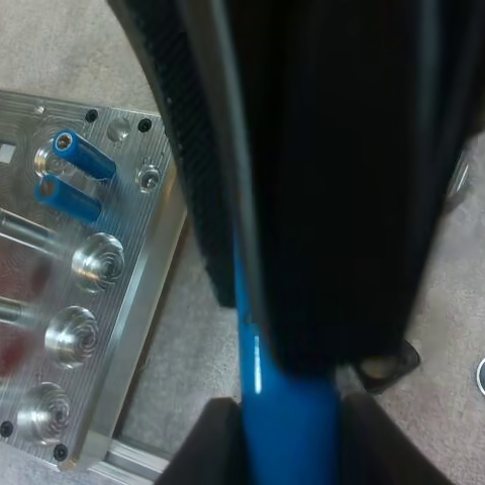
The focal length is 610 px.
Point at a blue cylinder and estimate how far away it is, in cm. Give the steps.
Pixel: (71, 147)
Edges: (55, 136), (112, 177)
Apparent span = sqrt((112 - 55)^2 + (177 - 136)^2) = 70 px
True span ≈ 4.8 cm
Distance = focal length * true span / apparent span = 610 * 4.8 / 70 = 41.8 cm
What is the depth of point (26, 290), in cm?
43.0
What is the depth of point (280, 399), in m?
0.086
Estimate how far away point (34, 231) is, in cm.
42.4
